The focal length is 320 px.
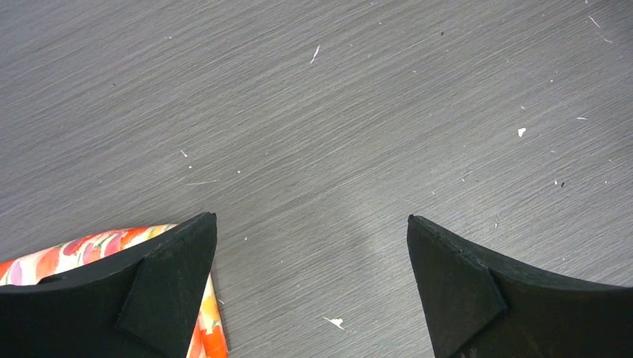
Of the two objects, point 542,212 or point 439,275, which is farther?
point 542,212

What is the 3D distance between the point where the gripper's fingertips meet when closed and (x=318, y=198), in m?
0.19

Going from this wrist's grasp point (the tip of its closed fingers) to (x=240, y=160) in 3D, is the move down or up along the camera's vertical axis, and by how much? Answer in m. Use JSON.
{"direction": "up", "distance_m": 0.041}

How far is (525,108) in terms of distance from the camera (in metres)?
0.34

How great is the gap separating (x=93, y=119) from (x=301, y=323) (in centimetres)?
33.0

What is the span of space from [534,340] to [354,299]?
0.911 ft

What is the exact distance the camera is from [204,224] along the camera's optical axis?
0.434 ft

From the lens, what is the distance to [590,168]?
331 millimetres

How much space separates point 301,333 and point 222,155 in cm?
20.6

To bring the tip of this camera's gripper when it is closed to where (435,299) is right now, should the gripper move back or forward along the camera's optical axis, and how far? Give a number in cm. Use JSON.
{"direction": "back", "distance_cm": 3.5}

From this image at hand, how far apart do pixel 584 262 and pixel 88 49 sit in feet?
1.97

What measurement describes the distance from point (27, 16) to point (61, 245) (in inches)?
11.69

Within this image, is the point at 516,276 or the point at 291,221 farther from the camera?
the point at 291,221

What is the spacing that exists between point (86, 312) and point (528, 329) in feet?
0.29

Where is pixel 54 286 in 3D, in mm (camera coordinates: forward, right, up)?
(63, -52, -21)

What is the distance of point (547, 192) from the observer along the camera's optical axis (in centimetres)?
33.0

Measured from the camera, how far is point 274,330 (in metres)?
0.33

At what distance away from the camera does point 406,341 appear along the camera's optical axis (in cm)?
31.9

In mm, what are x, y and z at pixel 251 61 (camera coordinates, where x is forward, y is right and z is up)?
(371, -74, 138)

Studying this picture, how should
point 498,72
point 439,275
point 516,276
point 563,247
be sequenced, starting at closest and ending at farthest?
point 516,276, point 439,275, point 563,247, point 498,72

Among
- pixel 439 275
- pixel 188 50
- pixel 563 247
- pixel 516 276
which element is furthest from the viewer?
pixel 188 50

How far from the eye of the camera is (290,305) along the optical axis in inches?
13.00

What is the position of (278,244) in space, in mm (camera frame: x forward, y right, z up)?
(339, -39, -66)

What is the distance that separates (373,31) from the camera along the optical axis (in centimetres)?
36.7

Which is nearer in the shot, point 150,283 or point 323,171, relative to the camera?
point 150,283

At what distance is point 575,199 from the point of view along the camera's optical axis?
32.8cm

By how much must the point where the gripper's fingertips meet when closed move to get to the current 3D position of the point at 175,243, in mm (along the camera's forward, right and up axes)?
(-43, -44, -3)
